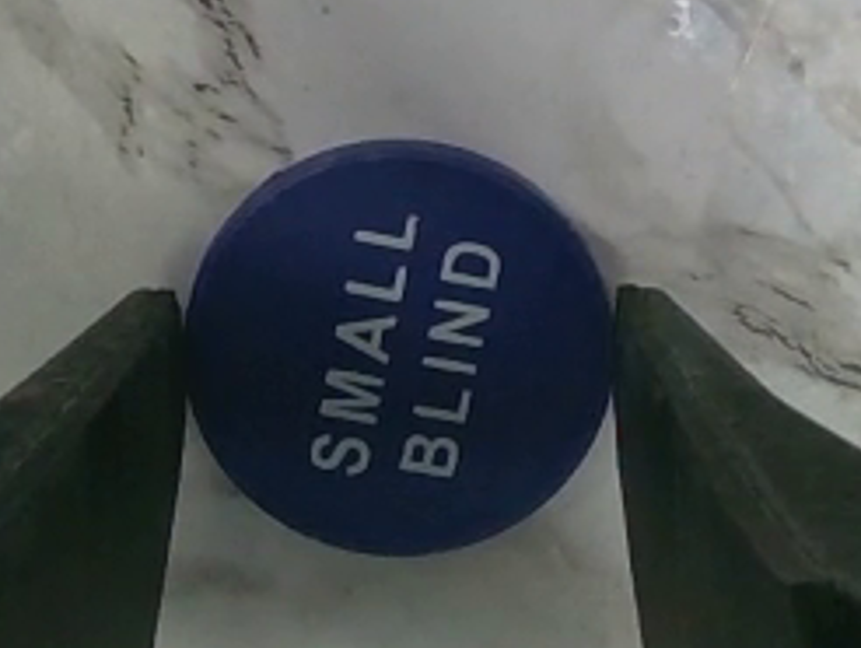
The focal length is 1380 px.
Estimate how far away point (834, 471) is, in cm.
9.3
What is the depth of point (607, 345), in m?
0.149
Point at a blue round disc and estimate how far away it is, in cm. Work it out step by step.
Pixel: (400, 334)
Edge pixels: (400, 141), (400, 555)
Span in pixels = 555 − 141 = 414 px
Real span ≈ 4.7 cm
Distance = focal length × real span / span in pixels = 1380 × 4.7 / 414 = 15.7 cm
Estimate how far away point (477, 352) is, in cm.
14.8
